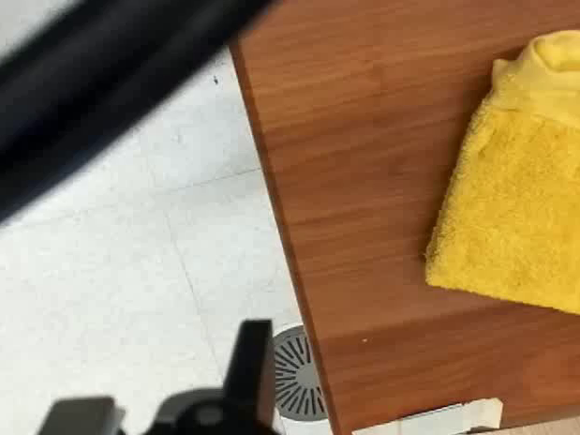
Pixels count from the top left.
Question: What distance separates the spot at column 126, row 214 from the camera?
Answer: about 124.6 cm

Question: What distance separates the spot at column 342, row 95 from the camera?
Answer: about 43.0 cm

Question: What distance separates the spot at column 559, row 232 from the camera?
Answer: about 45.3 cm

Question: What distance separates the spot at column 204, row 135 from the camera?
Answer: about 119.6 cm

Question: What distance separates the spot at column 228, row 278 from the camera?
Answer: about 129.9 cm

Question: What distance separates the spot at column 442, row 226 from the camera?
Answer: about 44.7 cm

